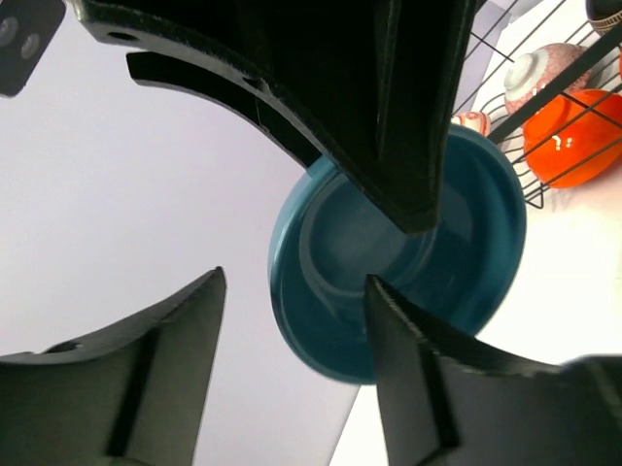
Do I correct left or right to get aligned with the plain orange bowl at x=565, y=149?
right
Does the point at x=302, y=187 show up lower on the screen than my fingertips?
no
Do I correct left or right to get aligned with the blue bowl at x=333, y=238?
right
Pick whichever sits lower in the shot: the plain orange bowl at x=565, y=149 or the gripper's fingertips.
the gripper's fingertips
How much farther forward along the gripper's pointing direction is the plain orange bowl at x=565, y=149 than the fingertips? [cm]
24.0 centimetres
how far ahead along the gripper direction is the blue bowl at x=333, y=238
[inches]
1.3 inches
